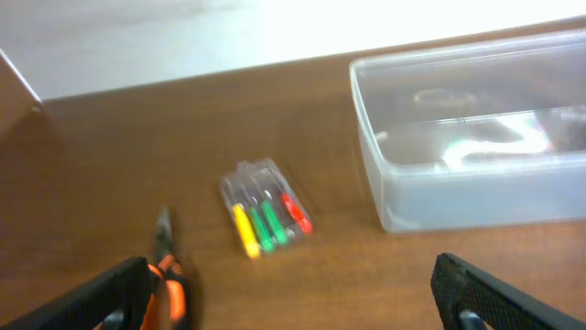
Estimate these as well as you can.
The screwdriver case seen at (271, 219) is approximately 0.071 m in width.
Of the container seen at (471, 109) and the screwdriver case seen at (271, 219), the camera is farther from the container.
